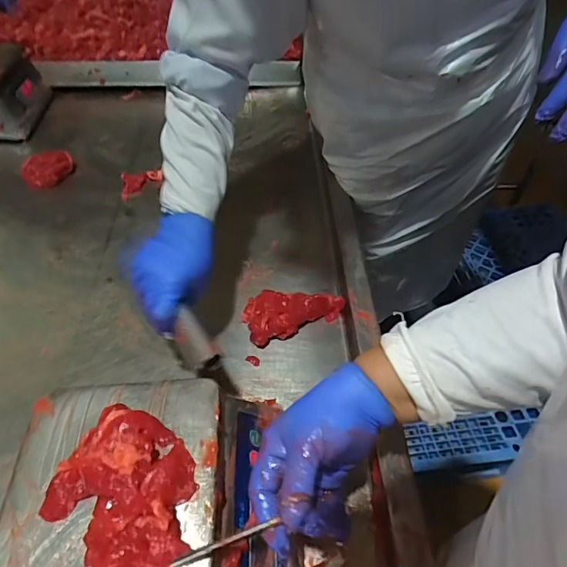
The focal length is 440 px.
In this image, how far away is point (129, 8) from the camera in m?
1.36

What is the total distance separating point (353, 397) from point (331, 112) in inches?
17.09

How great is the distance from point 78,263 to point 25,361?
193 mm

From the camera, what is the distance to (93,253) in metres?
0.76

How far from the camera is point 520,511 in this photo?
0.818 feet

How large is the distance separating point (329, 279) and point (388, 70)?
298mm

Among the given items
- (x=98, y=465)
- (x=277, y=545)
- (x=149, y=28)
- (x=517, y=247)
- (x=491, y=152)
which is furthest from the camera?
(x=517, y=247)

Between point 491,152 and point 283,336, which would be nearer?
point 283,336

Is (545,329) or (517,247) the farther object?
(517,247)

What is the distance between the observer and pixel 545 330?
0.34m

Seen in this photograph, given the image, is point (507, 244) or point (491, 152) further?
point (507, 244)

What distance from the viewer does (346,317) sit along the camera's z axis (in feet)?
2.14

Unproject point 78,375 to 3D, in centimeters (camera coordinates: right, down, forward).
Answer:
(-28.3, 12.8, 60.4)

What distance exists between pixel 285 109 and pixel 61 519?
3.026 feet

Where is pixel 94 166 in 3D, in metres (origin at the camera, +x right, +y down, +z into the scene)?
(-0.401, -0.247, 0.925)

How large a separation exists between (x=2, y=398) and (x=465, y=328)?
57.8cm

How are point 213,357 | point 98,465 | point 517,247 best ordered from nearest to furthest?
1. point 98,465
2. point 213,357
3. point 517,247

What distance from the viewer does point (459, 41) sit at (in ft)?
1.71

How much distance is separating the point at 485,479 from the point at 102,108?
1.40 metres

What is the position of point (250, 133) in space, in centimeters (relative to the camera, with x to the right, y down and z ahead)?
(-7.3, -33.6, 97.7)

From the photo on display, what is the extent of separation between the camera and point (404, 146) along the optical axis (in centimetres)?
65.6

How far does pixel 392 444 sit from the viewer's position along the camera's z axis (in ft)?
1.57

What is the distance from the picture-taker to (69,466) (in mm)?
382
